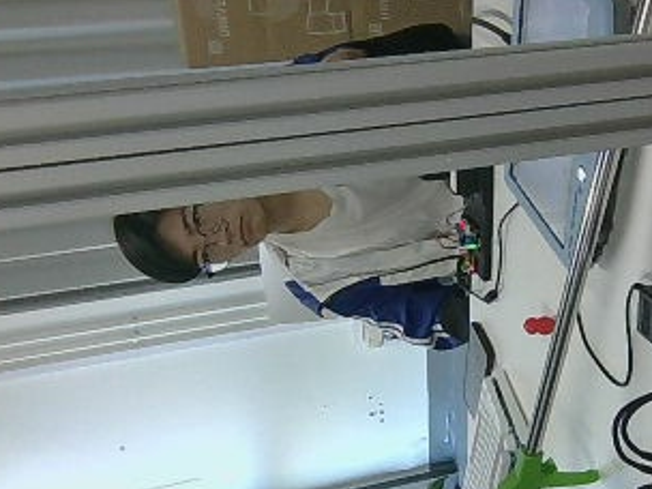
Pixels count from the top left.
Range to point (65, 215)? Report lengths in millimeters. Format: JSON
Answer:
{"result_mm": 518}
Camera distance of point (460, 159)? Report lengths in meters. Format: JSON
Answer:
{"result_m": 0.554}
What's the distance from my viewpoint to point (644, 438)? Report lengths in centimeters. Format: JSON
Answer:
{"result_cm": 94.9}
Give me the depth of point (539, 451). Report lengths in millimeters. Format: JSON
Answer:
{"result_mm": 1027}
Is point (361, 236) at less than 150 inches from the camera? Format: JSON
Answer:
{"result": true}
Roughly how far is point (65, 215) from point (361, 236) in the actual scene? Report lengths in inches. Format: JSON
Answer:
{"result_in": 46.8}
